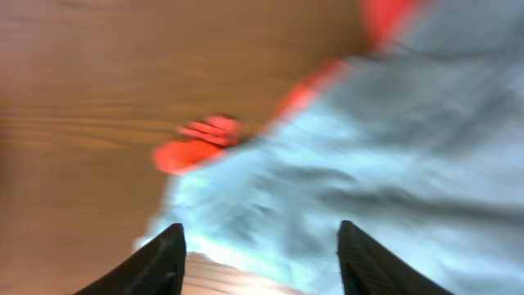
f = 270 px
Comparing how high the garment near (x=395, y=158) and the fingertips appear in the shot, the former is higher.
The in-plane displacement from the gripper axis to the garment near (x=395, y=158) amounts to 0.129 metres to the right and 0.045 metres down.
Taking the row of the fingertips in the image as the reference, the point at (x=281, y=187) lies above it.
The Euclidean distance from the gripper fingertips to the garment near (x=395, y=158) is 0.207 metres.
